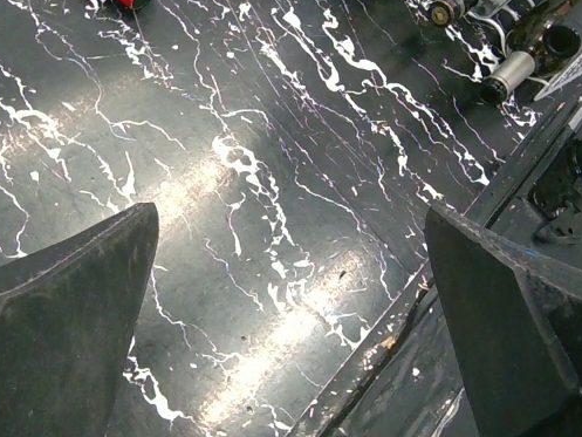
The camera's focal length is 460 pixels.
Query: Which sideways direction, right or left, would bring the gripper nearer to the wine bottle at pixel column 528, row 59 as the camera sees it?
Result: Right
Query: Counting pixel columns from the left edge, does the wine bottle at pixel column 528, row 59 come before the middle column?
Result: No
